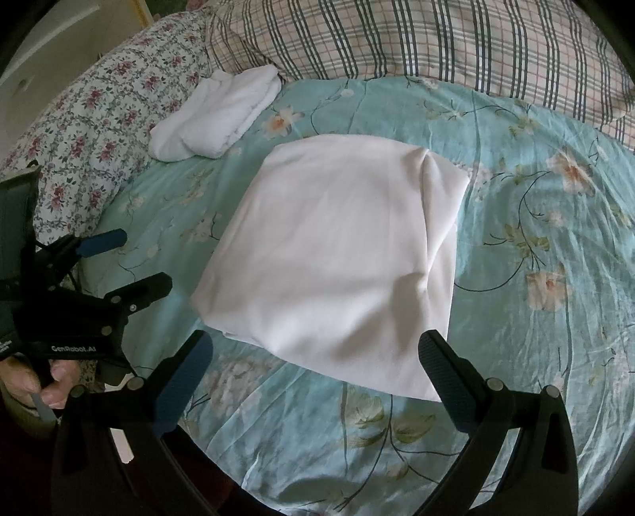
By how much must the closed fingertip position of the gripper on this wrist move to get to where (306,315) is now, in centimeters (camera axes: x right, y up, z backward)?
(-0.7, -0.6, -5.3)

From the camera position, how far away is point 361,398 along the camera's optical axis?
0.551 feet

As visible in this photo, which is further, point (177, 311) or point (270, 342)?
point (177, 311)

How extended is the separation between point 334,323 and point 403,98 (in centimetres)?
46.9

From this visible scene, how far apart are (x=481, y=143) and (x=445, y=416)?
1.340ft

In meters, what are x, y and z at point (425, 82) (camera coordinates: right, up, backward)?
(0.232, 0.369, -0.368)

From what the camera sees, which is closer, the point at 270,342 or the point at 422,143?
the point at 270,342

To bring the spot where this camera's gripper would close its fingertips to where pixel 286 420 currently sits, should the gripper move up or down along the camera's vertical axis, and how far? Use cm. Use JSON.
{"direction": "down", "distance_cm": 9.8}

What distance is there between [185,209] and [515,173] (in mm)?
570

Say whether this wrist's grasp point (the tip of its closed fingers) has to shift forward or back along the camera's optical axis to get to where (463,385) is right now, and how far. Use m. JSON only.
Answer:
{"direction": "back", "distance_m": 0.065}

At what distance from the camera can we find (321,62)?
45.4cm

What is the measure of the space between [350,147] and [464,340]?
0.239 m

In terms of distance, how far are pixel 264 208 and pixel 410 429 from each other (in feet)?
0.794

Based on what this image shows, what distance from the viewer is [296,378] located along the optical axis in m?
0.189

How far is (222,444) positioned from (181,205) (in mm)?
409

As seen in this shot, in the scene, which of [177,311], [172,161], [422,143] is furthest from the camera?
[172,161]

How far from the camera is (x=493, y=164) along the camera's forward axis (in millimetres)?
285

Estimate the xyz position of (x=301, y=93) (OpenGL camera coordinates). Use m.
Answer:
(-0.033, 0.420, -0.510)

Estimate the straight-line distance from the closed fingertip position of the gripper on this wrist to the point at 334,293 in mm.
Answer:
61

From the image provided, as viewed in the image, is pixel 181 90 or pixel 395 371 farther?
pixel 181 90

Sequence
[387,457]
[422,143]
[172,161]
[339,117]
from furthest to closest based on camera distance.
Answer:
[172,161] > [339,117] > [422,143] > [387,457]

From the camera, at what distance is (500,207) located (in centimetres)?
24.9

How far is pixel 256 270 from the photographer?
0.673 ft

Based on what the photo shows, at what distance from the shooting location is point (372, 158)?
0.816 ft

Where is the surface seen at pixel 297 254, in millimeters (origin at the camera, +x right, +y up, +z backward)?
(-15, 5, -209)

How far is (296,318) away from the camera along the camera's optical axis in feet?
0.597

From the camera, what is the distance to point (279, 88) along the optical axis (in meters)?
0.549
